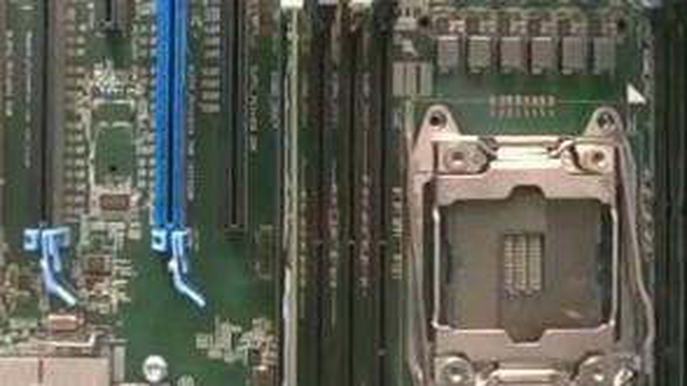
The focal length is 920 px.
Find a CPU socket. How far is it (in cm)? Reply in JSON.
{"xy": [519, 230], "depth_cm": 30.5}
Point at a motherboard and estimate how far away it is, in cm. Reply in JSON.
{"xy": [274, 155], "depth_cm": 30.8}
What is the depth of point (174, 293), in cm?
30.7
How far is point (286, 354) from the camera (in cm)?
30.2
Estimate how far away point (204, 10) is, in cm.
30.9
